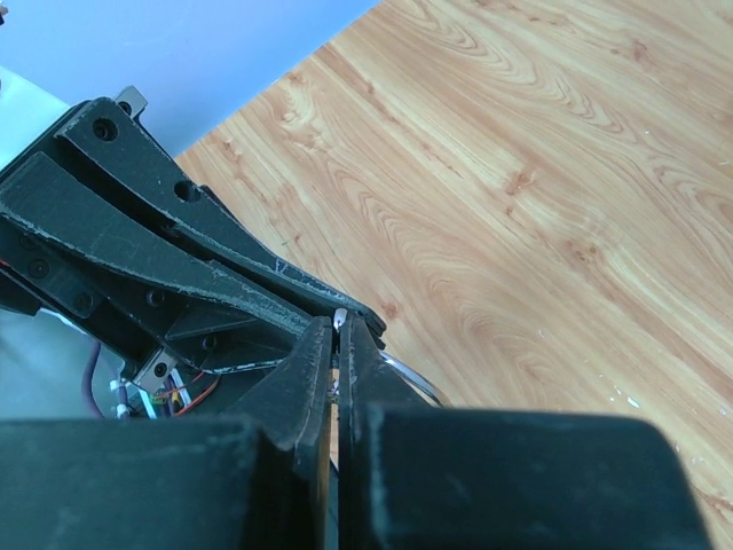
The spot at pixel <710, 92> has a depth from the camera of 45.3 cm.
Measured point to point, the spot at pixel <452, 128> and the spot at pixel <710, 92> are 22.5 cm apart.
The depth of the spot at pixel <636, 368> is 37.8 cm.
